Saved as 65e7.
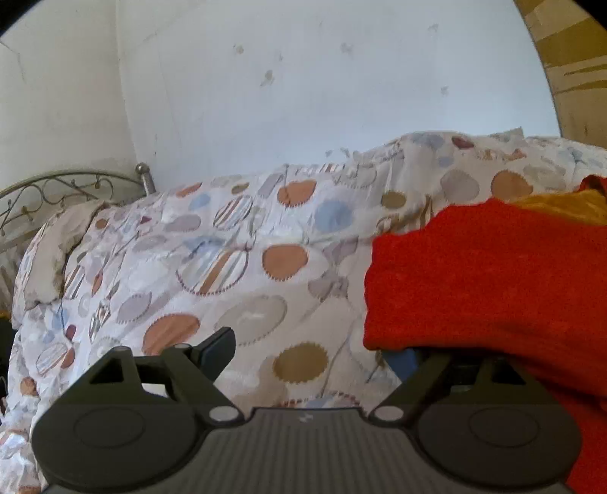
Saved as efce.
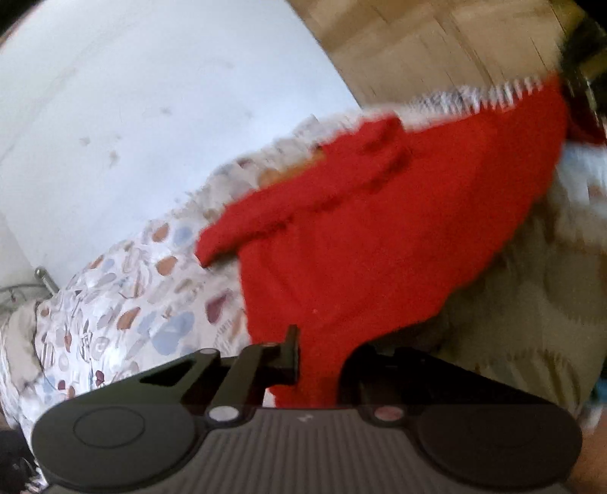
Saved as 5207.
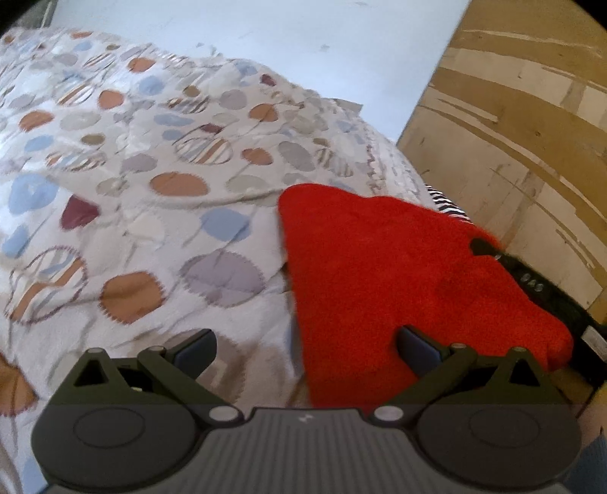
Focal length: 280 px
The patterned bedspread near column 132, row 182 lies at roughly 240 millimetres from the camera.
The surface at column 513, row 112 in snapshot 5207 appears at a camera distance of 711 millimetres.
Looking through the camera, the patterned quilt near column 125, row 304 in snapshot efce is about 466 millimetres away.
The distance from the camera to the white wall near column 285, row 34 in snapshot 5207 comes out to 1011 millimetres.
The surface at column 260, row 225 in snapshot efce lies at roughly 346 millimetres from the camera.
